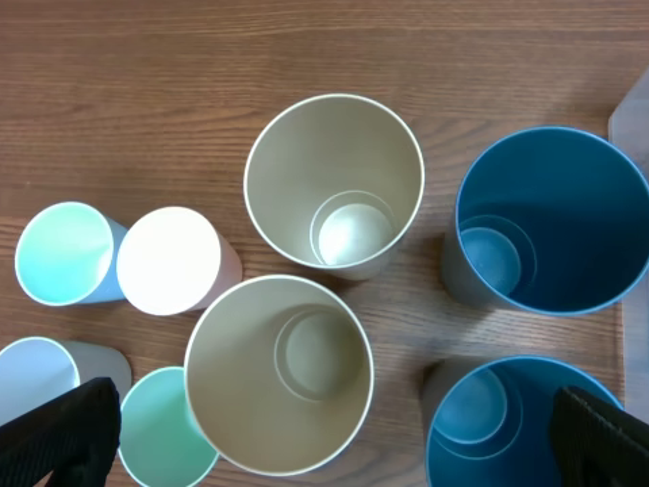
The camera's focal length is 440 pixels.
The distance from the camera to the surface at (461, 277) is 10.0 inches.
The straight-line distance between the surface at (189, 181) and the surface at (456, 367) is 11.3 inches.
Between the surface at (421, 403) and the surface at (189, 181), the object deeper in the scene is the surface at (189, 181).
